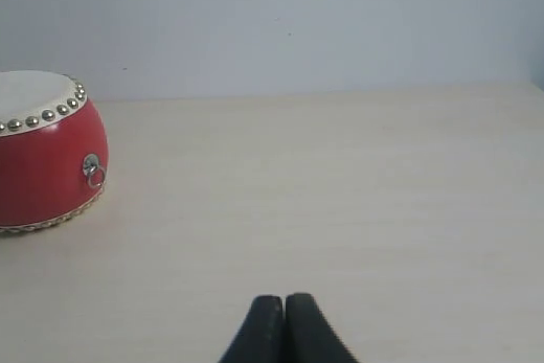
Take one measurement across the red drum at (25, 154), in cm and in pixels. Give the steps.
Physical span ≈ 14.4 cm
Endpoints: (25, 70), (25, 231)
Span in pixels = 231 - 70 = 161 px
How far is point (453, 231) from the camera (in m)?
0.434
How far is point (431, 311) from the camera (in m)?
0.360
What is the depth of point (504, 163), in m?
0.528
